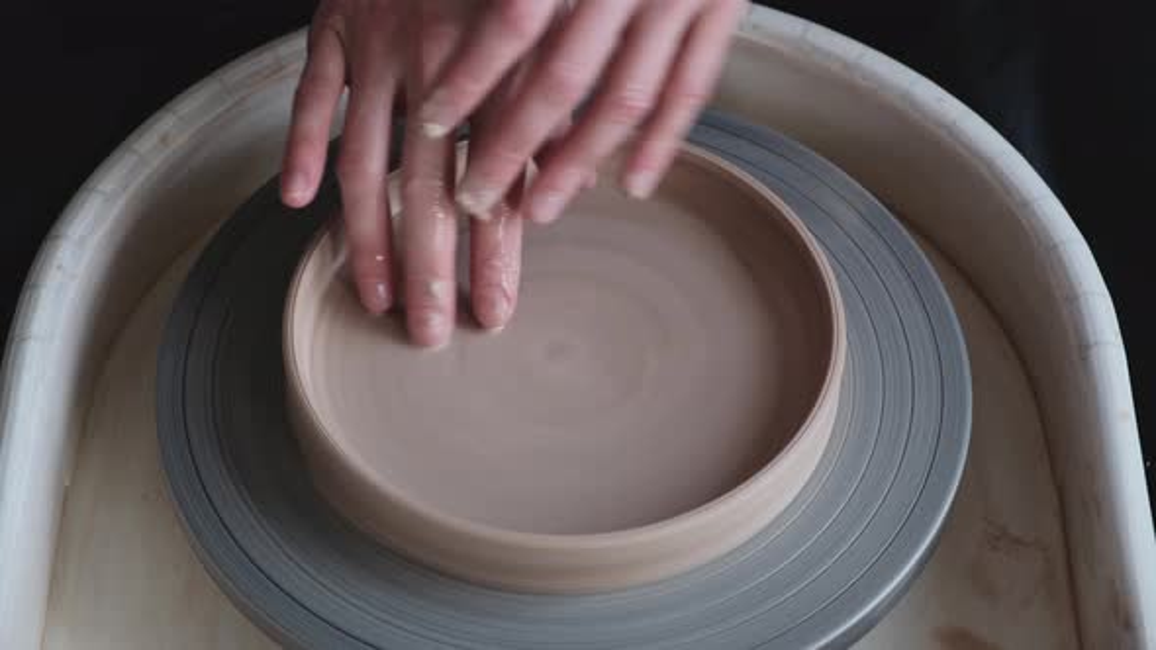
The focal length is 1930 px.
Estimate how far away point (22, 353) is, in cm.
69.6
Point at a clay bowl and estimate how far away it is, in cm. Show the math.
Position in the image: (582, 394)
Edge pixels: (312, 468), (841, 320)
Span in the image = sqrt((841 - 312)^2 + (468 - 320)^2) = 549 px
True span ≈ 20.0 cm
Depth = focal length * true span / span in the image = 1930 * 20.0 / 549 = 70.3 cm
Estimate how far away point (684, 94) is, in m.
0.69
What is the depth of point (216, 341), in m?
0.72
